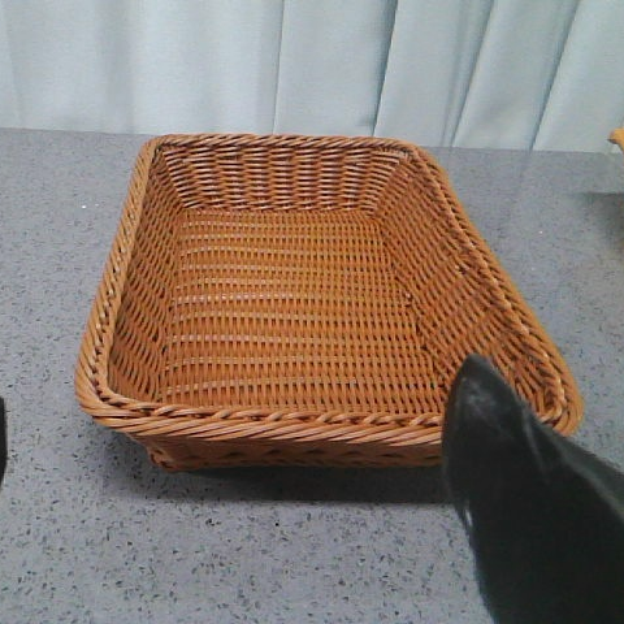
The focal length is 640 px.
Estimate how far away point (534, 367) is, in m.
0.33
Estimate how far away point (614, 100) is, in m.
0.71
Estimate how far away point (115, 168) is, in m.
0.64
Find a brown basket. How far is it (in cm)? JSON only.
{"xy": [302, 286], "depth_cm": 46.8}
